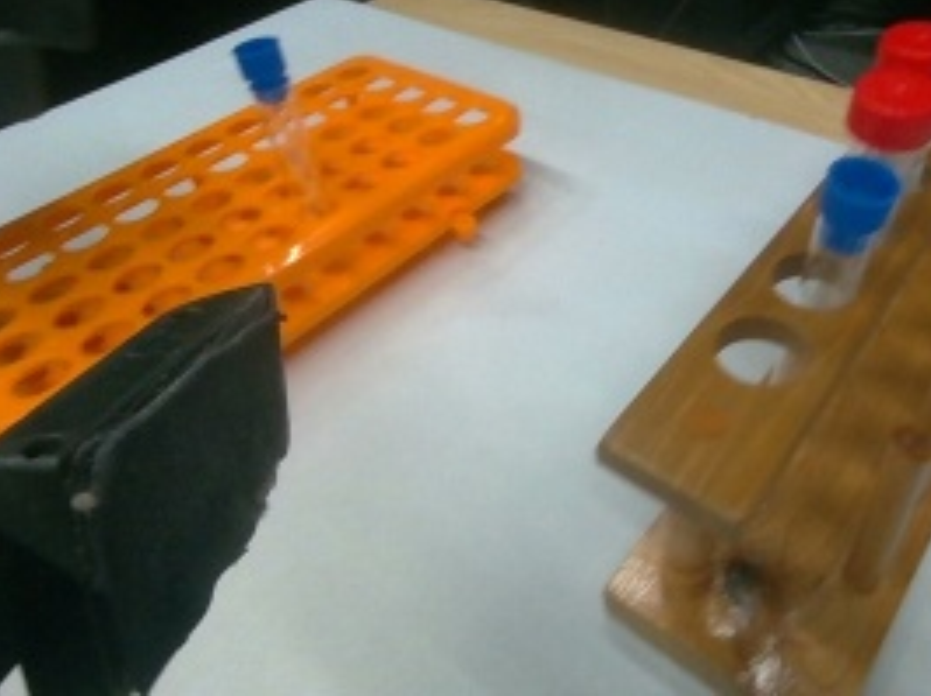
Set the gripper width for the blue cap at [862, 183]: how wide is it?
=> 0.014 m
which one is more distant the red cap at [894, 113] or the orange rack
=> The orange rack
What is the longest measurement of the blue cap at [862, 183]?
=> 0.021 m
